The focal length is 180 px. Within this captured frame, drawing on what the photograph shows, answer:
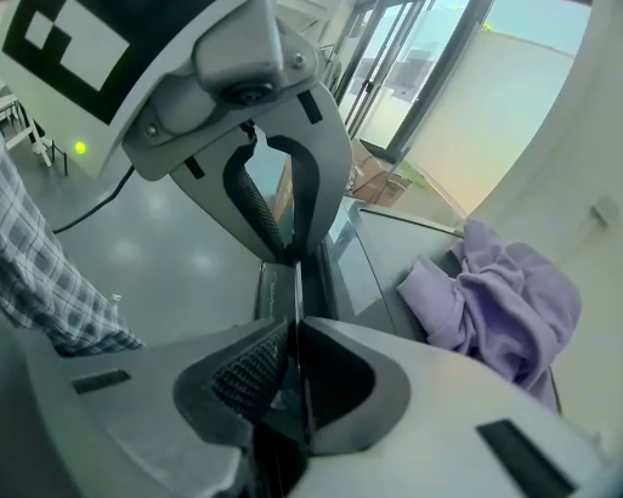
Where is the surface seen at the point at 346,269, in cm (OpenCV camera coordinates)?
(2.8, 1.6, 14.6)

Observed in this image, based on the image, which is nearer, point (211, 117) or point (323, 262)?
point (211, 117)

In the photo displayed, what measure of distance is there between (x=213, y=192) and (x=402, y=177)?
3.849 feet

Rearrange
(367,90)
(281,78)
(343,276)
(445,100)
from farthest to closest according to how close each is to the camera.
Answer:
(367,90) > (445,100) > (343,276) > (281,78)

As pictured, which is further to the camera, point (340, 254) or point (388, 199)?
point (388, 199)

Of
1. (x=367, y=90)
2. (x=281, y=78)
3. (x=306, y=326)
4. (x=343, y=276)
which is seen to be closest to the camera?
(x=281, y=78)

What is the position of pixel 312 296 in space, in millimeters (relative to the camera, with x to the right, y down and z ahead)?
(1, 34, 130)

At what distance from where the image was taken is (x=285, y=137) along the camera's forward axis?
0.309ft

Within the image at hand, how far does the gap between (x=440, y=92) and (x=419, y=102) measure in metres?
0.190

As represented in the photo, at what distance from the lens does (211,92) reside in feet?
0.160

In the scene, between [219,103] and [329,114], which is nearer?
[219,103]

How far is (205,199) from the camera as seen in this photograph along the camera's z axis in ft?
0.355

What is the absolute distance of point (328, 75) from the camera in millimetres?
2073

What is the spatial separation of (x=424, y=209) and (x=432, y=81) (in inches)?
41.35

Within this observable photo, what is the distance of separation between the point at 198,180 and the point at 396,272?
18.1cm

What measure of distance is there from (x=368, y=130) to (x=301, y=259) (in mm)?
2257

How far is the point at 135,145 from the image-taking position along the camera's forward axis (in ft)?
0.234

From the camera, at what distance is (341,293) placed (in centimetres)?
13.0

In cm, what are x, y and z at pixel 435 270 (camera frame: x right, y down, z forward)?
(12.2, 2.3, 16.4)

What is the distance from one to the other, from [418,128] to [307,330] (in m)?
1.772

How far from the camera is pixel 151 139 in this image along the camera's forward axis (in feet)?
0.223

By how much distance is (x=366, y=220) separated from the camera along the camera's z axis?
20.8 centimetres

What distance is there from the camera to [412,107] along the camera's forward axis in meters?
1.188
